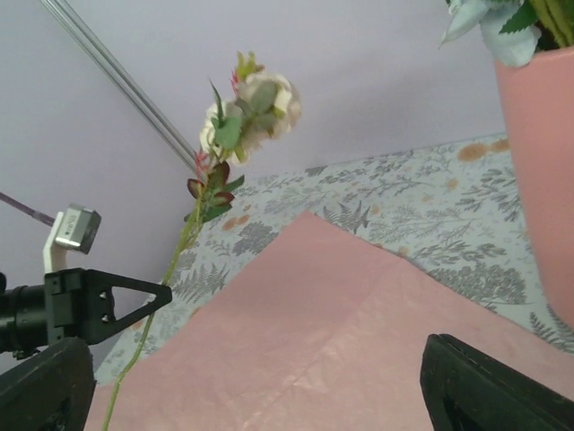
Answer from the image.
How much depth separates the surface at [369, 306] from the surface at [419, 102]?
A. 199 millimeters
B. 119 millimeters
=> B
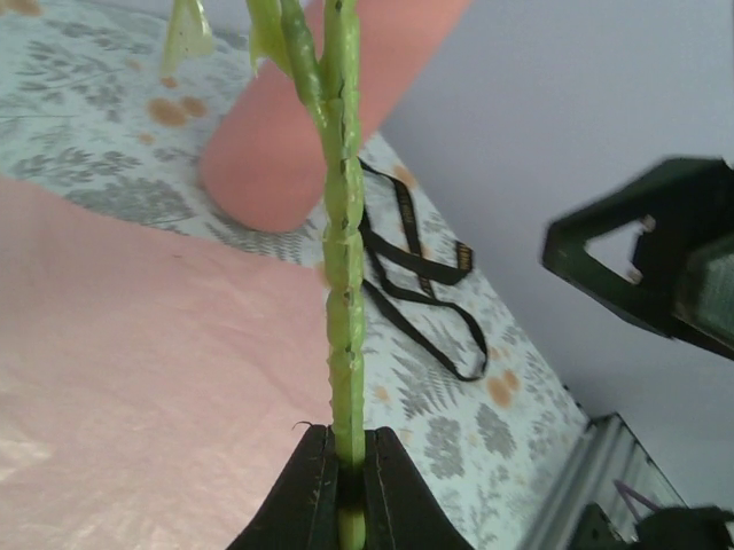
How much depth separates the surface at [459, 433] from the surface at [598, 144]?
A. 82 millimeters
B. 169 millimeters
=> B
